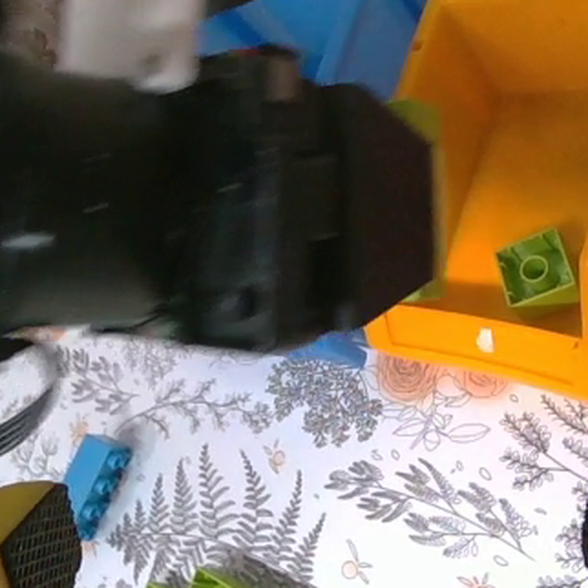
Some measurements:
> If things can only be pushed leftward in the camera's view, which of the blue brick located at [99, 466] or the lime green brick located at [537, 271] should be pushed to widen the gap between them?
the blue brick
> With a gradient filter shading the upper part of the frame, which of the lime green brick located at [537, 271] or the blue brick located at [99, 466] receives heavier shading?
the lime green brick
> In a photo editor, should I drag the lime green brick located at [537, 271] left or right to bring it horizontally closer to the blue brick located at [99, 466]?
left
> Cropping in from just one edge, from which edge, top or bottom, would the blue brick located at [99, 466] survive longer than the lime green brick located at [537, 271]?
top
